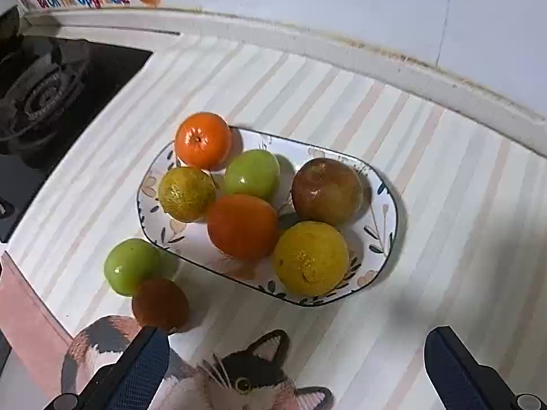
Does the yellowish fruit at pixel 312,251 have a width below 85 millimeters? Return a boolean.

true

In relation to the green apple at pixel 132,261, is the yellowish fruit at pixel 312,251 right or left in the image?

right

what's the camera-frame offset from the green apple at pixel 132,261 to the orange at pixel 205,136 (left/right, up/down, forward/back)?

right by 63 millimeters / up by 126 millimeters / forward by 31 millimeters

